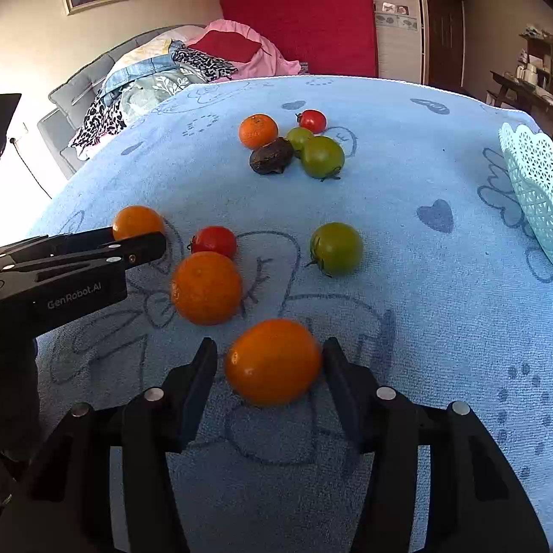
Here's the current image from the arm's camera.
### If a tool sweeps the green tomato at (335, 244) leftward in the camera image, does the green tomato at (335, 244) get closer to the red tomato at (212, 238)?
yes

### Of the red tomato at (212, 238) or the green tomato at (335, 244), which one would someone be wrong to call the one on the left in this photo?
the green tomato

